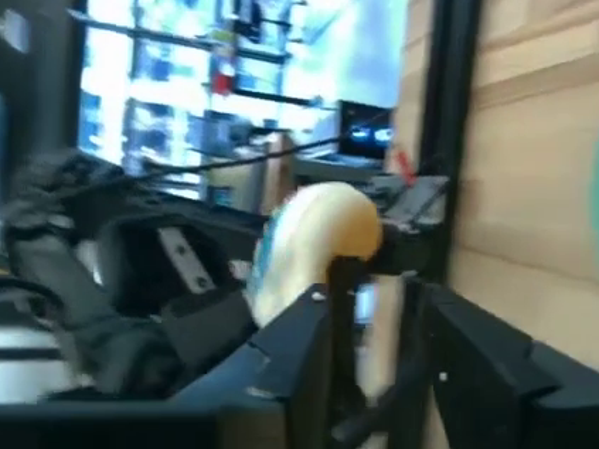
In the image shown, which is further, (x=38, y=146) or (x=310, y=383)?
(x=38, y=146)

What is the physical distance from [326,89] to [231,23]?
3.395 ft

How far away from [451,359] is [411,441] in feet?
1.585

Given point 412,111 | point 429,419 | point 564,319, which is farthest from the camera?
point 412,111

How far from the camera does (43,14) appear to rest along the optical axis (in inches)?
147.05

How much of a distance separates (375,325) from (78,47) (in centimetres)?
398.4

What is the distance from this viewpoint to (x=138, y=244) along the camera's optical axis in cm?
23.0

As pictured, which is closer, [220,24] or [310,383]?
[310,383]

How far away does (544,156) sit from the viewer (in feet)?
1.185

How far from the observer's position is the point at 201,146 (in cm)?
400.6

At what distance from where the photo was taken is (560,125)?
0.349 meters

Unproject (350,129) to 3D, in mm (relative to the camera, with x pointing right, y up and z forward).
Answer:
(227, 415, 2011)

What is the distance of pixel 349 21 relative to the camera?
329.8 centimetres

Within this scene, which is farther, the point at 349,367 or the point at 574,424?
the point at 349,367

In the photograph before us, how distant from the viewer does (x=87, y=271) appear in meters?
0.359

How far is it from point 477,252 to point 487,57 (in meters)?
0.195

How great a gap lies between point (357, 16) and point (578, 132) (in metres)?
3.144

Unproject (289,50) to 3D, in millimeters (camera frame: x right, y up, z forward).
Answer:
(-76, 1510, 4034)

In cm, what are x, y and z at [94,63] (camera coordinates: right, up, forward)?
(-162.9, 129.1, 383.9)

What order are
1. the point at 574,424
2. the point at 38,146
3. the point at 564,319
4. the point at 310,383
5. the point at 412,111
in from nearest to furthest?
1. the point at 574,424
2. the point at 310,383
3. the point at 564,319
4. the point at 412,111
5. the point at 38,146

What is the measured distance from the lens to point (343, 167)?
5.132ft

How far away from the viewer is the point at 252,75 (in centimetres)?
399.6

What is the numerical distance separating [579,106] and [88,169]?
0.429m
